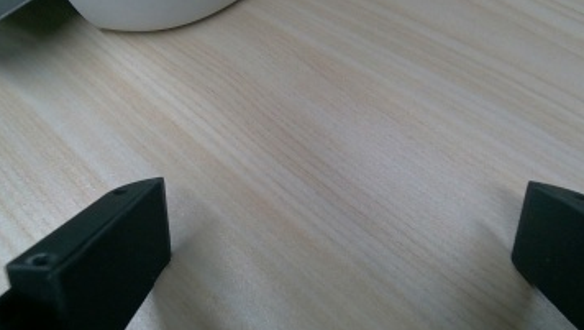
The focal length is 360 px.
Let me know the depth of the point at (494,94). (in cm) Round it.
13cm.
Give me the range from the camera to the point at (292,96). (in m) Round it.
0.13m.
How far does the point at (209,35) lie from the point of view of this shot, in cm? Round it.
14cm.
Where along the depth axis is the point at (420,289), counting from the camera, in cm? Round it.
10cm.
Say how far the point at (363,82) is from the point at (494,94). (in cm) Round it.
5cm.
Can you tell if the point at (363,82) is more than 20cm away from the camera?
No.
